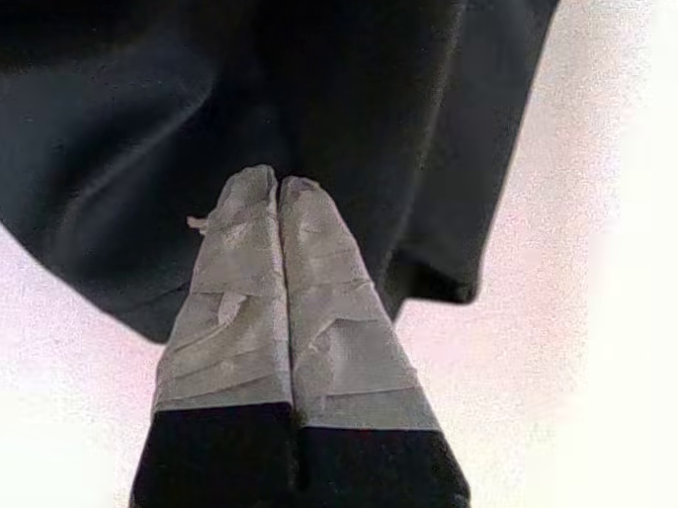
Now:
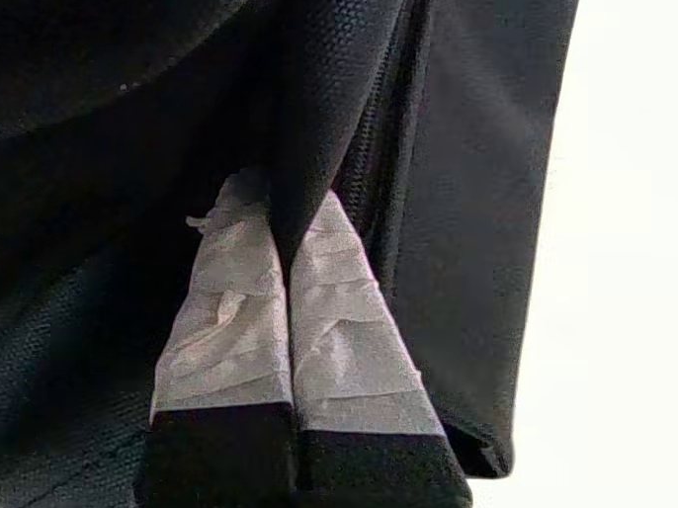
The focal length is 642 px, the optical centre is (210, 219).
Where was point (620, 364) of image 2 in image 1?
[601, 242]
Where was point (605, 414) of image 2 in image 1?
[578, 282]
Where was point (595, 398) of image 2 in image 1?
[571, 269]
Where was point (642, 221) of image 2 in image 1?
[652, 118]
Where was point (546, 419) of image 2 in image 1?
[523, 283]
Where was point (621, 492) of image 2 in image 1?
[578, 343]
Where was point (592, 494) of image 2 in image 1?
[553, 343]
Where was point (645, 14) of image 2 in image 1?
out of view
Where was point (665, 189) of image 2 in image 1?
out of view
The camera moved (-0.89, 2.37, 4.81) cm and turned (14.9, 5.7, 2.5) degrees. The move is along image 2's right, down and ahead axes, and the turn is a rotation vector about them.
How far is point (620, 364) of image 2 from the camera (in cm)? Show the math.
Match in image 1: (601, 242)
Lens distortion: small
With the camera's turn undone = (601, 242) rotated by (-14.9, -5.7, -2.5) degrees = (536, 393)
Disparity in x = 536 − 620 = -84 px
Pixels from centre = 536 − 210 = 326 px
Depth = (focal length × move right − pixels from centre × move ahead) ÷ disparity = (642 × (-0.89) − 326 × 4.81) ÷ (-84) = (-571.38 − 1568.06) ÷ (-84) = -2139.44 ÷ (-84) = 25.5 cm
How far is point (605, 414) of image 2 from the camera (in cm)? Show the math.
Match in image 1: (578, 282)
Lens distortion: small
With the camera's turn undone = (578, 282) rotated by (-14.9, -5.7, -2.5) degrees = (521, 436)
Disparity in x = 521 − 605 = -84 px
Pixels from centre = 521 − 210 = 311 px
Depth = (focal length × move right − pixels from centre × move ahead) ÷ disparity = (642 × (-0.89) − 311 × 4.81) ÷ (-84) = (-571.38 − 1495.91) ÷ (-84) = -2067.29 ÷ (-84) = 24.6 cm
